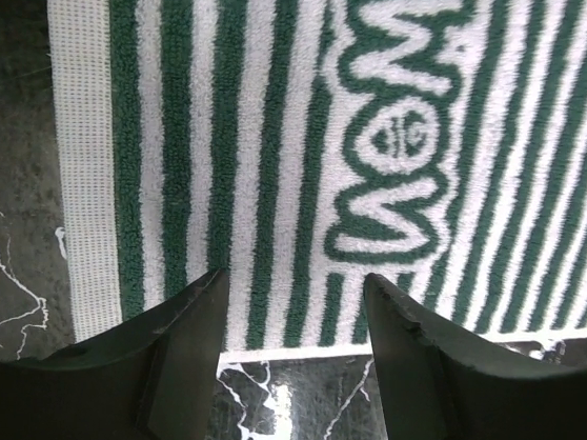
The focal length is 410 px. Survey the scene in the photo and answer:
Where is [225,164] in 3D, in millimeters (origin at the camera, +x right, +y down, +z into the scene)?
(-25, -20, 153)

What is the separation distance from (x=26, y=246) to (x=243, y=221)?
0.254ft

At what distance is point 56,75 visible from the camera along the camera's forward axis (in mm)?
133

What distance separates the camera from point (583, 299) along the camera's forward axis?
216mm

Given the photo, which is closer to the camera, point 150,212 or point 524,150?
point 150,212

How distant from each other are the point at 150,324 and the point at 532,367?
0.077 meters

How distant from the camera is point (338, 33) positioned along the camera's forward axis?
0.485ft

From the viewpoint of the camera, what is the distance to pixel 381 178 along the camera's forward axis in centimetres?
16.8

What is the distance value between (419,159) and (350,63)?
0.158 ft

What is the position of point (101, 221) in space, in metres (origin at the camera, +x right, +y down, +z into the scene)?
(-0.069, 0.001, 0.149)

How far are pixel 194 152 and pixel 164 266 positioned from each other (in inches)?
1.81

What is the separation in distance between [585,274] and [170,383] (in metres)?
0.219

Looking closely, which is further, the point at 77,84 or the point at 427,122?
the point at 427,122

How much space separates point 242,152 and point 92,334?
0.093 m

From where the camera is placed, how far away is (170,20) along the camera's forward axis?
0.135 meters

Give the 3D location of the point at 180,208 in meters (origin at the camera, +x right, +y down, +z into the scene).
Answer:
(-0.042, -0.004, 0.154)

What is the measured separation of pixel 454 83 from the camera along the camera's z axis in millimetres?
163

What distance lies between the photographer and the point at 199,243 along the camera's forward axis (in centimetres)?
16.0

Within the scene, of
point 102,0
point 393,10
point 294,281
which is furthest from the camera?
point 294,281

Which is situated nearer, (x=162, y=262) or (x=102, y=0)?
(x=102, y=0)

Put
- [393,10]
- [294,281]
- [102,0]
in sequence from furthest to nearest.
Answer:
[294,281], [393,10], [102,0]

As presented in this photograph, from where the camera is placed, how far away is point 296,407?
0.195 meters

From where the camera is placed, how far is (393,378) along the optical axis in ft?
0.339
